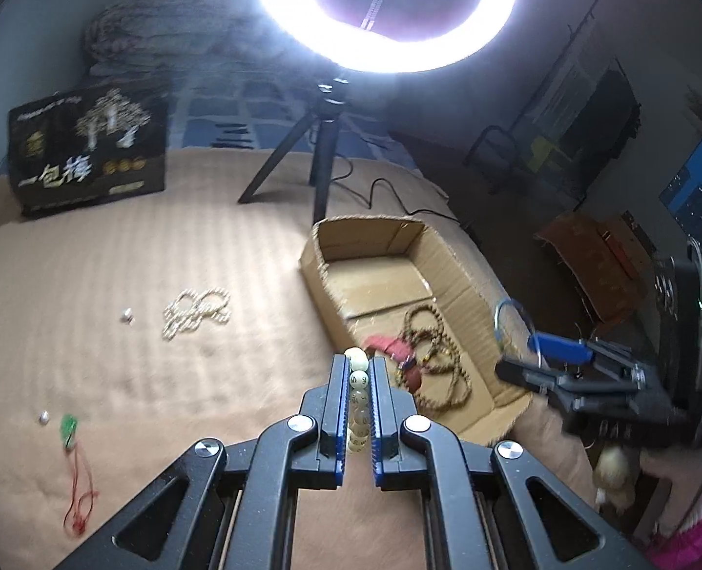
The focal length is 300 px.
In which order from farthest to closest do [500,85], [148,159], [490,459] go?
[500,85] → [148,159] → [490,459]

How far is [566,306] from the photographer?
4.095 feet

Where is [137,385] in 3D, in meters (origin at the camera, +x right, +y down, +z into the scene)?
(-0.179, 0.083, 0.195)

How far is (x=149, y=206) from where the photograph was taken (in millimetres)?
308

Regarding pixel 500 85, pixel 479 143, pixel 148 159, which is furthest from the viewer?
pixel 479 143

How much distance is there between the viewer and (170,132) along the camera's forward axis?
43.4 cm

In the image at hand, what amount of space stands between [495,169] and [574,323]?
3.892 feet

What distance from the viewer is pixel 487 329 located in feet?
1.057

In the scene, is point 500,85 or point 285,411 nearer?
point 285,411

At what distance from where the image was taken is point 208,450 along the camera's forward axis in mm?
64

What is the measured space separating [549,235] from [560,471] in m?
1.496

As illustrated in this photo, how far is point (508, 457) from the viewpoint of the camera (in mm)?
60

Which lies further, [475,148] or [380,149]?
[475,148]

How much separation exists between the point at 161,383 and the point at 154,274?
0.116 meters

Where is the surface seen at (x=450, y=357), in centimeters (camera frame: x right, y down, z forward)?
(11.4, 8.3, 32.5)

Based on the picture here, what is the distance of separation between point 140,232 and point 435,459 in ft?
1.184

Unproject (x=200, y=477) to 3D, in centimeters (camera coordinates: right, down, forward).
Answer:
(-3.6, 4.6, 5.4)

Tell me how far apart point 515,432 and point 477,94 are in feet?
6.303

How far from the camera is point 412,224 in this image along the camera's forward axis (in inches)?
14.58

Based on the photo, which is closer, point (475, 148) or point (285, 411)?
point (285, 411)

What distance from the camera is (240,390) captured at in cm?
23.2

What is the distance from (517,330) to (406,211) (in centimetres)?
27.1

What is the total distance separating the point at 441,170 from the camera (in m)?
1.583
